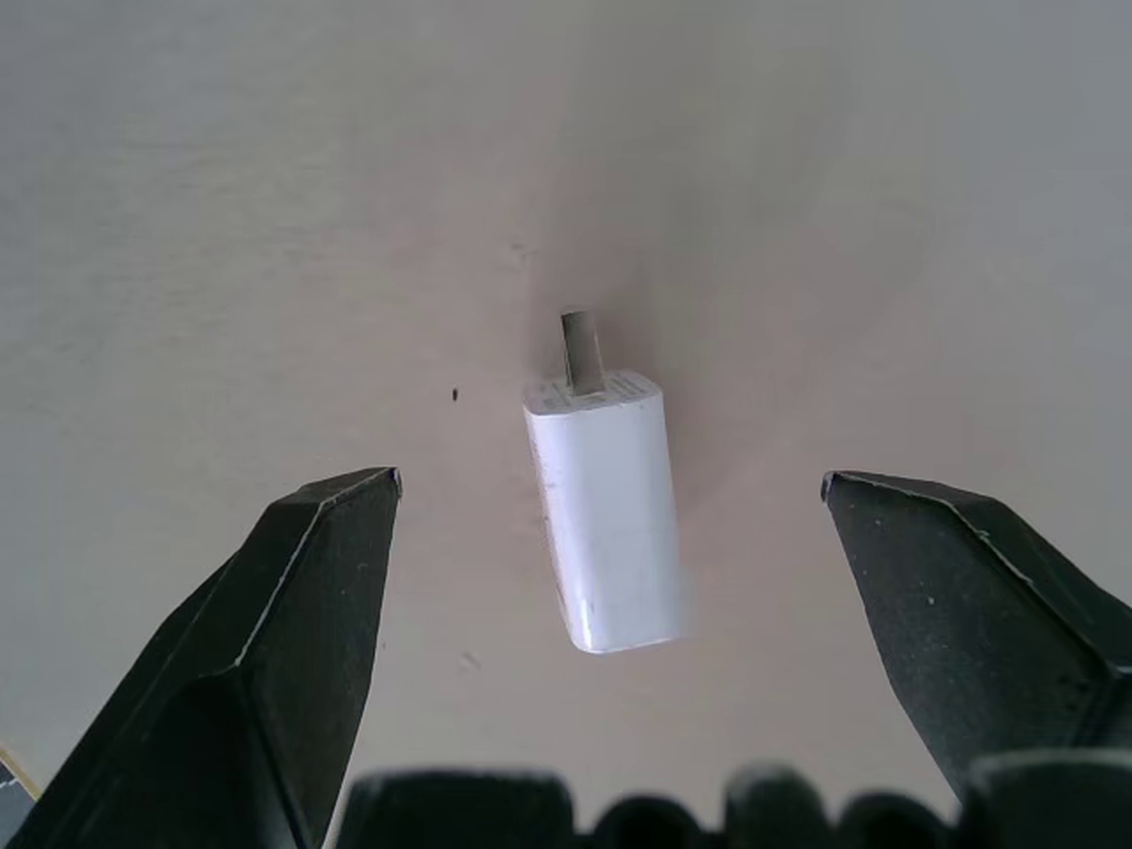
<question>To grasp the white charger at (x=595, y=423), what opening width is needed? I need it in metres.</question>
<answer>0.023 m</answer>
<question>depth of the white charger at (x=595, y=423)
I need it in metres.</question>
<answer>0.117 m</answer>
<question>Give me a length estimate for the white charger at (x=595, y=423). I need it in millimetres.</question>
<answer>62 mm</answer>
